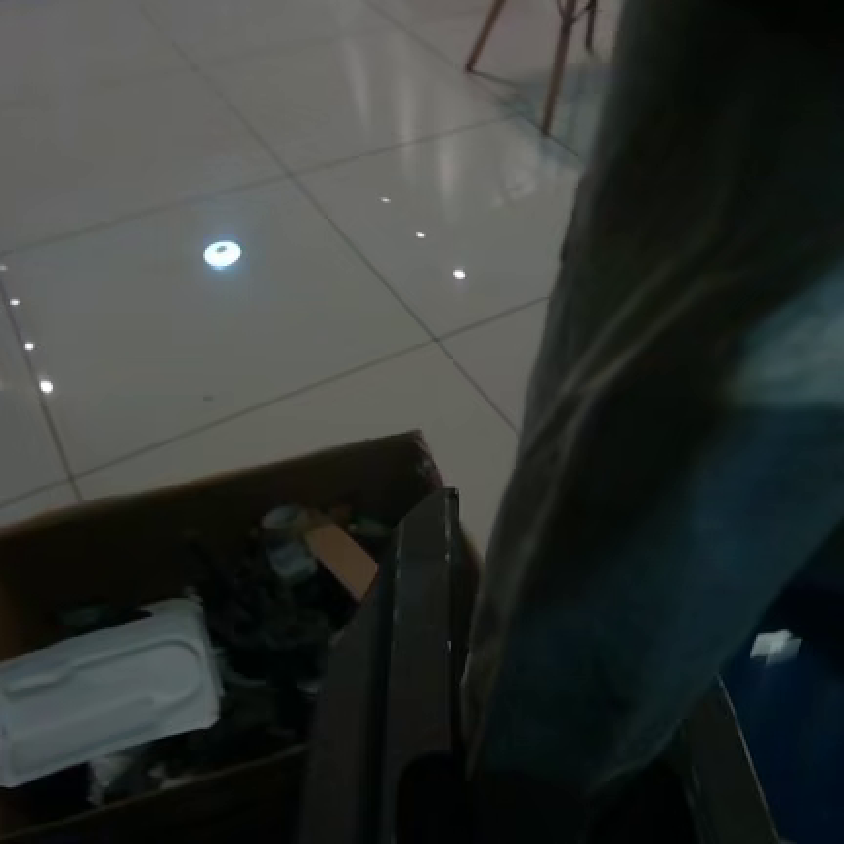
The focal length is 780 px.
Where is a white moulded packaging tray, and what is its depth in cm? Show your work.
Position in the image: (104, 684)
Opposite edges: (80, 635), (116, 750)
Apparent size = √((116 - 80)² + (750 - 635)²) = 121 px
True size ≈ 11.0 cm
Depth = focal length × true size / apparent size = 780 × 11.0 / 121 = 70.9 cm
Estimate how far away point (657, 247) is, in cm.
6.0
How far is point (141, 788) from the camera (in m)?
0.663
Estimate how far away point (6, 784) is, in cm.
65.2
